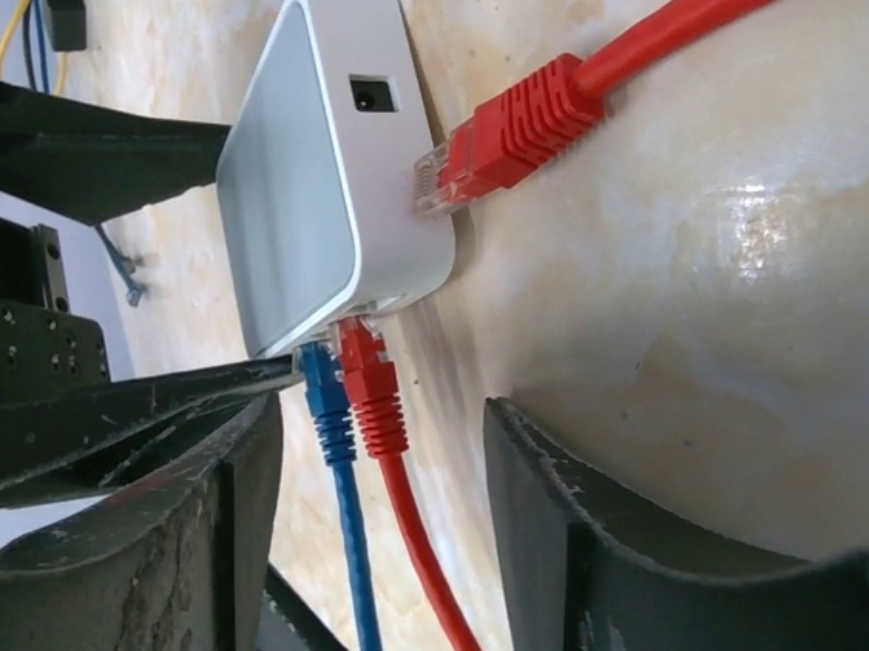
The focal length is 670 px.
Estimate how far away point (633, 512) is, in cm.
8.5
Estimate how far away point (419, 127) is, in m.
0.142
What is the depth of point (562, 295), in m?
0.125
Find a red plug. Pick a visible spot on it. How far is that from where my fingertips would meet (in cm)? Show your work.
Where the fingertips would meet: at (383, 411), depth ≈ 14.9 cm
Red plug: at (539, 114), depth ≈ 10.5 cm
Ahead = object depth - fingertip depth = 10.5 - 14.9 = -4.4 cm
Right of the fingertips ≈ 2.6 cm
Down from the fingertips ≈ -5.3 cm
Straight-line distance = sqrt(ahead^2 + right^2 + down^2) = sqrt((-4.4)^2 + 2.6^2 + (-5.3)^2) = 7.4 cm
